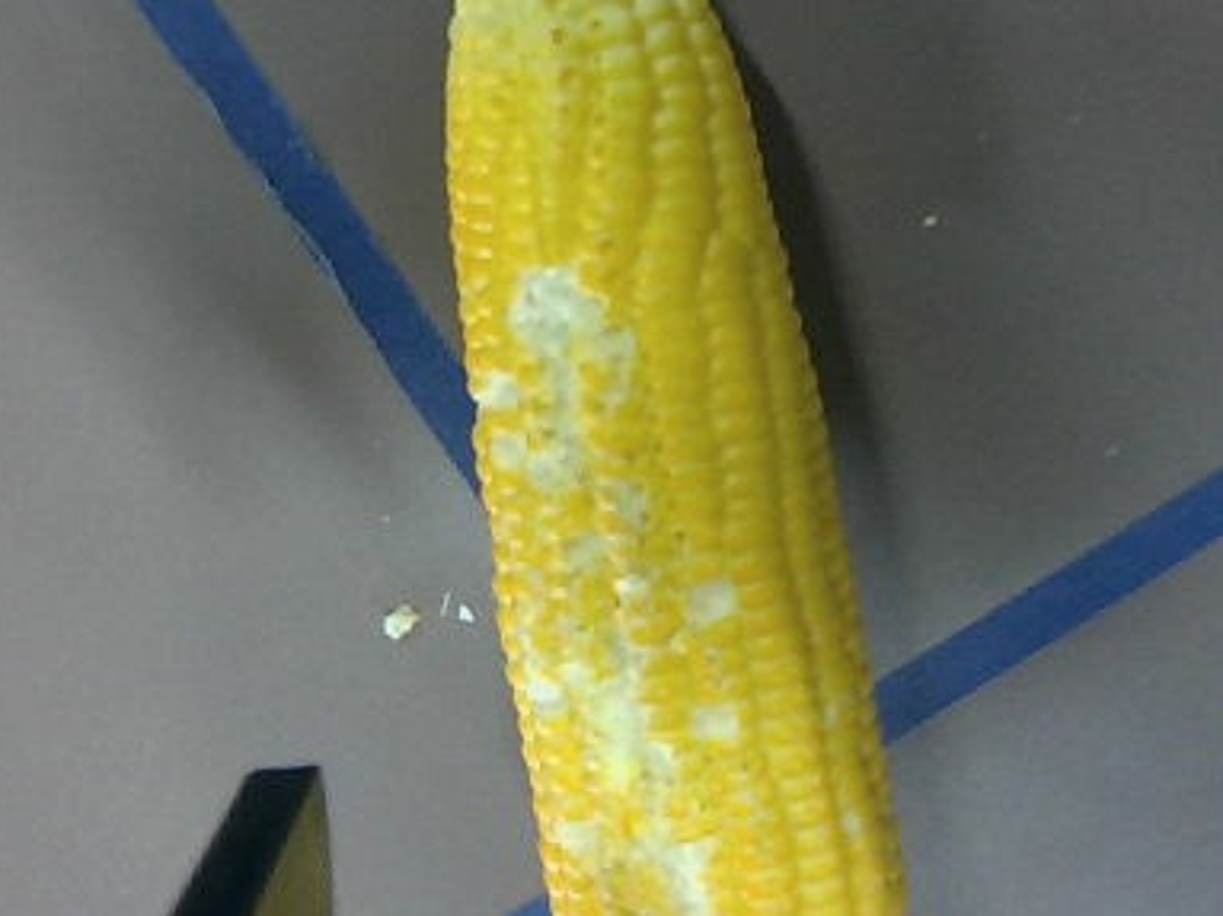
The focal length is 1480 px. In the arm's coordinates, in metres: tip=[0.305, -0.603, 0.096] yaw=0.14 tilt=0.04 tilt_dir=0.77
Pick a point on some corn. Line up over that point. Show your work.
Corn: at (678, 604)
Where the gripper would land: (740, 674)
Error right in the image ~ -0.008 m
Error up in the image ~ 0.010 m
Image right, in the arm's axes = (cos(yaw), sin(yaw)) = (cos(0.14), sin(0.14)) = (0.990, 0.140)
Image up, in the arm's axes = (-sin(yaw), cos(yaw)) = (-0.140, 0.990)
Move = error right * image right + error up * image up = -0.008 * (0.990, 0.140) + 0.010 * (-0.140, 0.990) = (-0.009, 0.009) m
Target = tip + move = (0.305, -0.603) + (-0.009, 0.009) = (0.296, -0.594) m
Length of the move = sqrt((-0.009)**2 + 0.009**2) = 0.013 m
Already lined up (within 0.02 m)? 0.013 < 0.02, so yes
